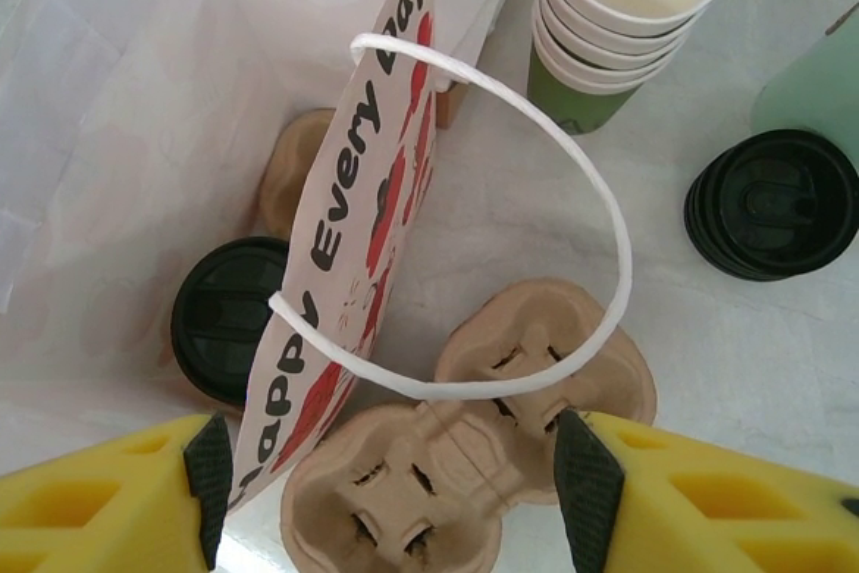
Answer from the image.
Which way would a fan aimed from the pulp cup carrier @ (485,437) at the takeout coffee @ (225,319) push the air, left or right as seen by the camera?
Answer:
Left.
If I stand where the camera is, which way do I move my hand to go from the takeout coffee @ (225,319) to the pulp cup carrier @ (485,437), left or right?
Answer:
Right.
